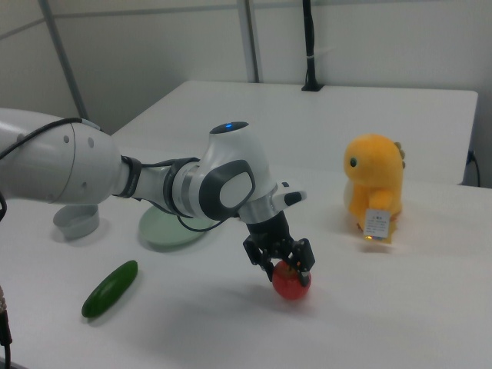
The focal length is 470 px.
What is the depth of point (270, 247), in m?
0.897
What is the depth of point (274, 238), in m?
0.852
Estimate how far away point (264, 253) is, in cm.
90.1
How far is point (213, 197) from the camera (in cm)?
72.4
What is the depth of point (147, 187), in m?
0.778
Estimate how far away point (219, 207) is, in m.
0.732
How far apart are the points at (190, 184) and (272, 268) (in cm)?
31.3
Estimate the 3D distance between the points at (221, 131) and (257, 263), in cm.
31.2
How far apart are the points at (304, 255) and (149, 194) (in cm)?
30.2
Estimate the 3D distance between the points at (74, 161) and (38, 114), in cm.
6.9
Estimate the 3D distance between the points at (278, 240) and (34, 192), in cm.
44.4
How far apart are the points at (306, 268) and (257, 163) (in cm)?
23.0
